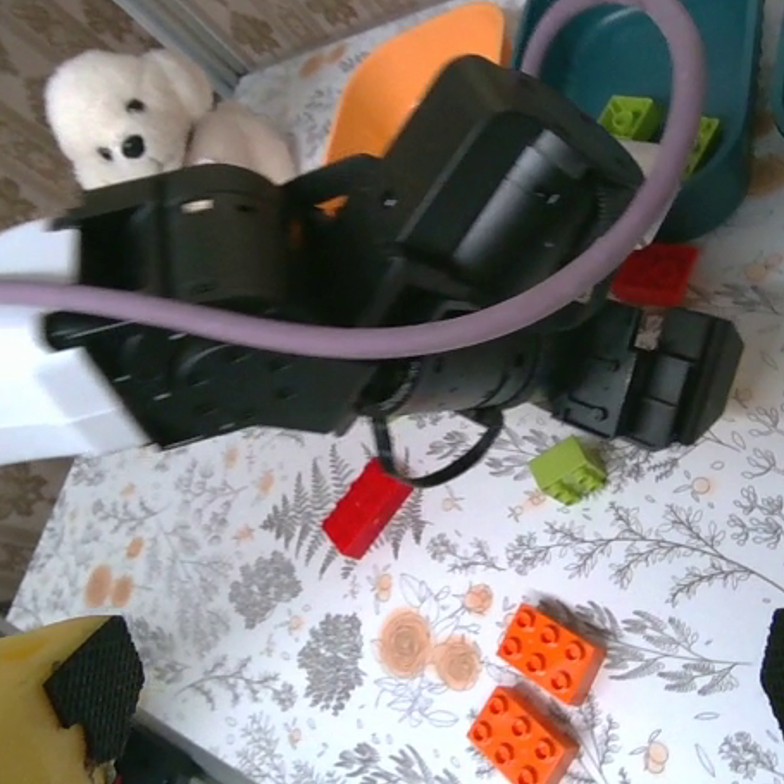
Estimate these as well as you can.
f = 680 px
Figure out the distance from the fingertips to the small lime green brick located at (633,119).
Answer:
17.0 inches.
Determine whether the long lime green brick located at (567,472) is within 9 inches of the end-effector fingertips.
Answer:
No.
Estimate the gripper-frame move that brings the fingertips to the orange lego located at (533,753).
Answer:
Right: 1.7 inches, down: 9.1 inches and forward: 6.0 inches.
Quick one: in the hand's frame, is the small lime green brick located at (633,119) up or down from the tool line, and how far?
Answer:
Up: 1.8 inches.
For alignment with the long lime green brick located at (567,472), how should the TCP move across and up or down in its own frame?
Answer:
Right: 2.7 inches and down: 4.9 inches.
